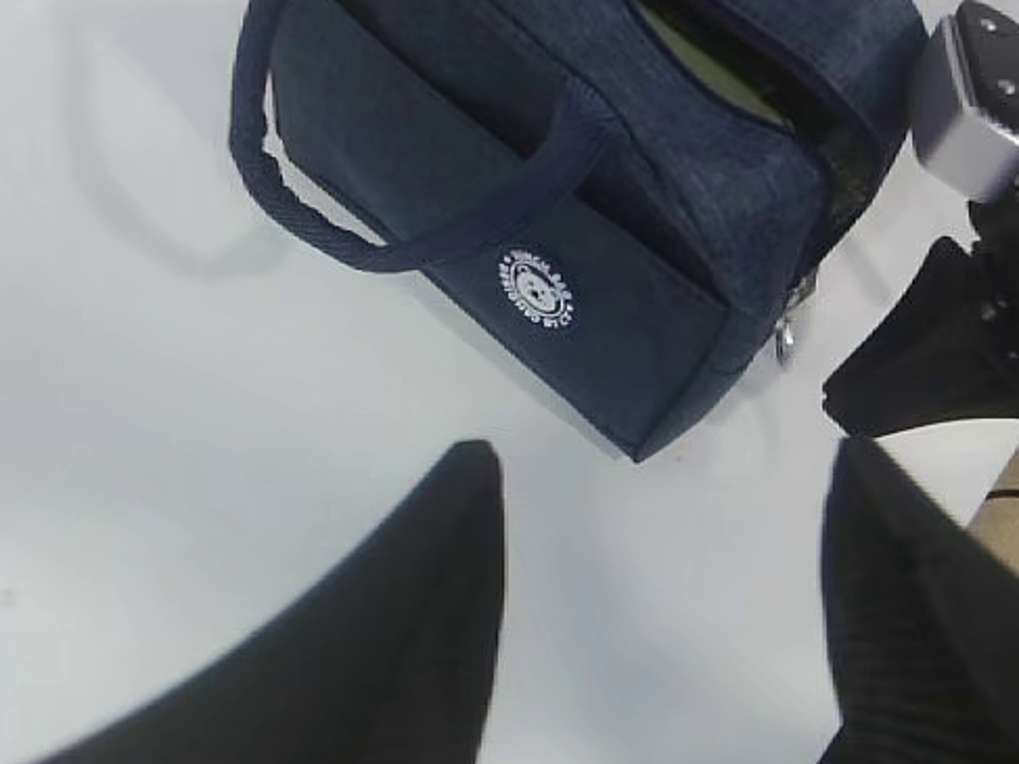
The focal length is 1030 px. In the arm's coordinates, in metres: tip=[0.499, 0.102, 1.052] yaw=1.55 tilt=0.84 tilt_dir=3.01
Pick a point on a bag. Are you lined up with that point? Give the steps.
Bag: at (574, 49)
Going straight down, the gripper lands at: (552, 693)
Gap right in the image ≈ -0.011 m (measured in the arm's xy plane; from this camera angle, the point appears right of the landing spot)
Gap up in the image ≈ 0.136 m
Image right, in the arm's axes = (cos(yaw), sin(yaw)) = (cos(1.55), sin(1.55)) = (0.021, 1.000)
Image up, in the arm's axes = (-sin(yaw), cos(yaw)) = (-1.000, 0.021)
Move = gap right × image right + gap up × image up = -0.011 × (0.021, 1.000) + 0.136 × (-1.000, 0.021) = (-0.136, -0.008) m
Target = tip + move = (0.499, 0.102) + (-0.136, -0.008) = (0.363, 0.094) m
Distance to move = √((-0.136)² + (-0.008)²) = 0.136 m
Lined up (within 0.02 m)? 0.136 ≥ 0.02, so no
